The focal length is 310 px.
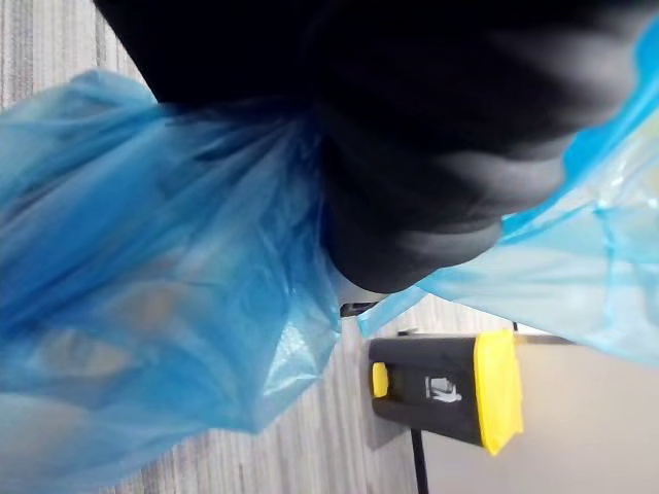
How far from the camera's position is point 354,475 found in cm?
98.4

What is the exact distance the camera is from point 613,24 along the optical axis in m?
0.041

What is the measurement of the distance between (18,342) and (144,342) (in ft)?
0.154

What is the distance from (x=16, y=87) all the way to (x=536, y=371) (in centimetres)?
149.7

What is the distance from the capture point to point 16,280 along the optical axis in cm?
10.8

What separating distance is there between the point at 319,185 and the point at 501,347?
108.8 centimetres

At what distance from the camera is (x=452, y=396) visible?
0.954m

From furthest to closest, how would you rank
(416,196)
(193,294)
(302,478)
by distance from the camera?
(302,478) → (193,294) → (416,196)

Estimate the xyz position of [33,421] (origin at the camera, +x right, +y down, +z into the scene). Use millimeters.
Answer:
(-102, 55, 103)

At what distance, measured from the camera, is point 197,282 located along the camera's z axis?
105 millimetres

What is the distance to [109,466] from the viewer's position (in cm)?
11.9

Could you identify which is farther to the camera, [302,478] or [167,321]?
[302,478]

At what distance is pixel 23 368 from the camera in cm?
10.7

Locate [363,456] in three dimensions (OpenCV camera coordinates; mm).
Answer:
(89, 657, 1025)

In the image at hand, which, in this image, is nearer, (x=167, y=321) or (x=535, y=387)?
(x=167, y=321)

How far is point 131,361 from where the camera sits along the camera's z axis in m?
0.107

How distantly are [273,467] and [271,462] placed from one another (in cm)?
1.5

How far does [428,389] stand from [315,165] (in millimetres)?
1066

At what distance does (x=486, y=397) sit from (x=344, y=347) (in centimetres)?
42.9

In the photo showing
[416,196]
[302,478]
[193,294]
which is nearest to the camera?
[416,196]

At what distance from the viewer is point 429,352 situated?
3.312ft

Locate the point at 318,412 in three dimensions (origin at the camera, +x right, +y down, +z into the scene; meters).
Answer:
(-0.054, 0.452, 0.906)

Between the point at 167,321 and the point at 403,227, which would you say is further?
the point at 167,321
